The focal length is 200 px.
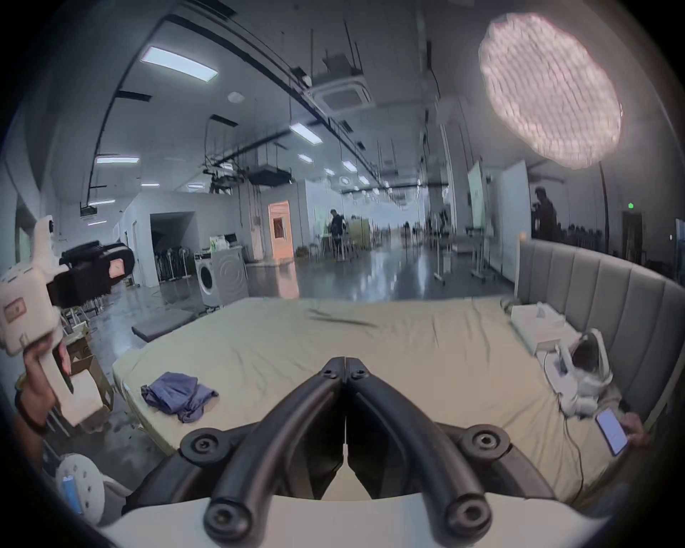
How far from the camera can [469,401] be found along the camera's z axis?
1.279 ft

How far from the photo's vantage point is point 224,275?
2.529 m

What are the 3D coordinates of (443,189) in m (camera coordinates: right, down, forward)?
(3.434, -2.866, 5.990)

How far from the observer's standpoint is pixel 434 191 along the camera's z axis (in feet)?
20.164

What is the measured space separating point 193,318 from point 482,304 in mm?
1939

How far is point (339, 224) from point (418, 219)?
8.778 ft

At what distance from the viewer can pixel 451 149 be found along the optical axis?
15.426ft

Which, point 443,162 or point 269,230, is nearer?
point 443,162

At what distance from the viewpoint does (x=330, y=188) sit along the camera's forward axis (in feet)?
23.999

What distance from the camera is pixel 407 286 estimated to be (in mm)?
3097

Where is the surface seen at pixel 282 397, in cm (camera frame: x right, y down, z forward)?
(-17.0, 34.5, 48.6)

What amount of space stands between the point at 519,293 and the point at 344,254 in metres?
5.598

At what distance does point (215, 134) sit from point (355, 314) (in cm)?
651.2

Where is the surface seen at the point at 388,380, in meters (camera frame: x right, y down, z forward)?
(0.135, 0.312, 0.536)

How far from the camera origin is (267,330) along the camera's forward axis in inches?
35.78

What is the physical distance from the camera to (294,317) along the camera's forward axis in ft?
3.471

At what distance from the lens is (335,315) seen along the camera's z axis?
1042 millimetres

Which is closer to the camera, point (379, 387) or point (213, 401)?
point (379, 387)

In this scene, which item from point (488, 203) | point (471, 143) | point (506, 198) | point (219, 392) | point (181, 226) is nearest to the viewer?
point (219, 392)

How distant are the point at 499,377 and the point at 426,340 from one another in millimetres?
322

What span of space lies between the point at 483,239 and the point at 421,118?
193.36 inches

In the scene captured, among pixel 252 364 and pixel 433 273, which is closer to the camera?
pixel 252 364

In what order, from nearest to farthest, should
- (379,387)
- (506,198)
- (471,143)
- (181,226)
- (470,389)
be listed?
(379,387), (470,389), (506,198), (471,143), (181,226)
